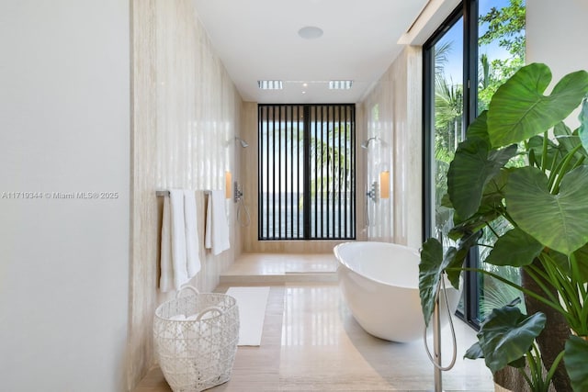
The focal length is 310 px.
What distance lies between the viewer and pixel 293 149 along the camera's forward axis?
5.09 m

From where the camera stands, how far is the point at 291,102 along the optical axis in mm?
5090

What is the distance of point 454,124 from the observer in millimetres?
2699

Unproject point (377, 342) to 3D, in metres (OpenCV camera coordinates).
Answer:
(0.62, 1.09, 2.28)

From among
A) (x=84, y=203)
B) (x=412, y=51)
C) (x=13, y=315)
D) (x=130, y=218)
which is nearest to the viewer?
(x=13, y=315)

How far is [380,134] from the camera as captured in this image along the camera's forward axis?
3865 mm

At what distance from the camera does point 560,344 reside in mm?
1117

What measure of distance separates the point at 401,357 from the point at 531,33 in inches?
82.5

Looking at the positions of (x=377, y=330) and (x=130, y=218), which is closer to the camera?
(x=130, y=218)

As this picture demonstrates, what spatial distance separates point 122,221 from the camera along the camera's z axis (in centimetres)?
168

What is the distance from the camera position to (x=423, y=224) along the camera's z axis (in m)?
3.29

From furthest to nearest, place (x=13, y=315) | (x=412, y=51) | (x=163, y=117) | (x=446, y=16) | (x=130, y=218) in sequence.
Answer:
(x=412, y=51) → (x=446, y=16) → (x=163, y=117) → (x=130, y=218) → (x=13, y=315)

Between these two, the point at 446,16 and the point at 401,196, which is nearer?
the point at 446,16

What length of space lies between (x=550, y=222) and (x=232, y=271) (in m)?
3.53

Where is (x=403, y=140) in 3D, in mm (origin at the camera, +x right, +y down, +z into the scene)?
(1208, -607, 3373)

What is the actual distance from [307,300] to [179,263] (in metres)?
1.55

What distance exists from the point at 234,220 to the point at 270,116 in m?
1.94

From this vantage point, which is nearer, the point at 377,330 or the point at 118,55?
the point at 118,55

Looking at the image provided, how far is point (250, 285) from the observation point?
3.68m

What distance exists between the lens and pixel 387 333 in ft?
7.20

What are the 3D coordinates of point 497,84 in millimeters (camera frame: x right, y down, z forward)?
(1418, -781, 2137)

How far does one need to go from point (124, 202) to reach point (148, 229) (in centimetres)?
29

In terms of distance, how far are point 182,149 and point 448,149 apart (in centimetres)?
235
